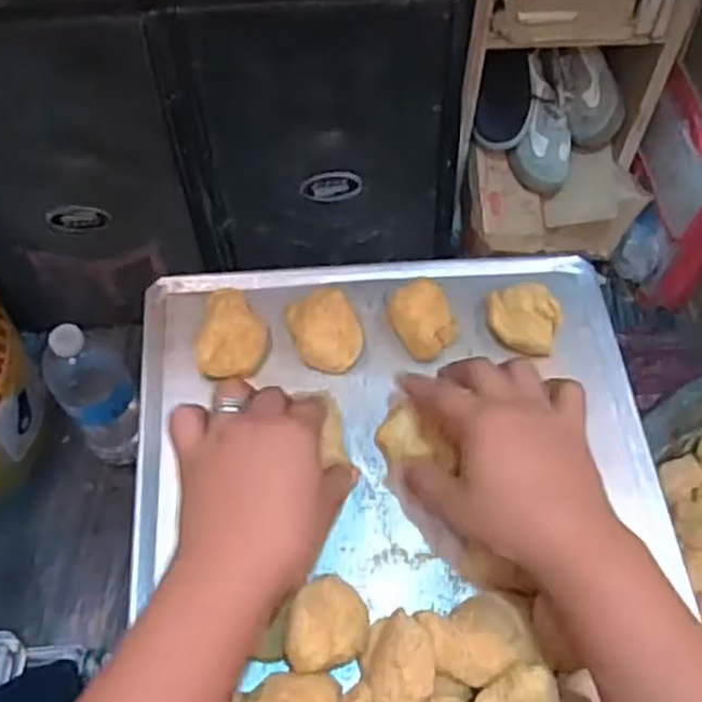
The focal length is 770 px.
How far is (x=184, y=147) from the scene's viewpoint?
2.599 ft

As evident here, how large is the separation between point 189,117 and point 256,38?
10.5 cm

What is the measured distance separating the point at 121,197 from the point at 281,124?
0.199 metres

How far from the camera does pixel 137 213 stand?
870 mm

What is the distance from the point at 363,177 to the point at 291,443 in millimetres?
534

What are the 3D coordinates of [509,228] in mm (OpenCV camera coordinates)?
(190, -148, 912)

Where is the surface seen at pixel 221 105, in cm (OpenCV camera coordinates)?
(-13.1, -25.0, 76.9)

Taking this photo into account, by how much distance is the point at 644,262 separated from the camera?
1013mm

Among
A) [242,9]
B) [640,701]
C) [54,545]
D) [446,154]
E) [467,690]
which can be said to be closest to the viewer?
[640,701]

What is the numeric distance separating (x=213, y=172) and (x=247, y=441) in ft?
1.639

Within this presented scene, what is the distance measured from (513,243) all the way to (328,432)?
522 mm

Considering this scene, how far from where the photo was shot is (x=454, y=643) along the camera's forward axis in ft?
1.306

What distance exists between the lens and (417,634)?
1.284 ft

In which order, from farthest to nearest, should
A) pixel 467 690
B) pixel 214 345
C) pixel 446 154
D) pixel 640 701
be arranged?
1. pixel 446 154
2. pixel 214 345
3. pixel 467 690
4. pixel 640 701

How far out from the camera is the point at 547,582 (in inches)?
15.07

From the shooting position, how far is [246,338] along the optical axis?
1.672 ft

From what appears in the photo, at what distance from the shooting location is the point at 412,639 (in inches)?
15.32

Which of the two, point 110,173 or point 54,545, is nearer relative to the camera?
point 110,173

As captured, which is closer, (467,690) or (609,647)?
(609,647)

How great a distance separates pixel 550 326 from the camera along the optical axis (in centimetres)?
52.1

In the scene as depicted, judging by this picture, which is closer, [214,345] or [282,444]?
[282,444]

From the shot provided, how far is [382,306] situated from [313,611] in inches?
8.56

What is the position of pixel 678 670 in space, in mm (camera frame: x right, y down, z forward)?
(148, 144, 351)
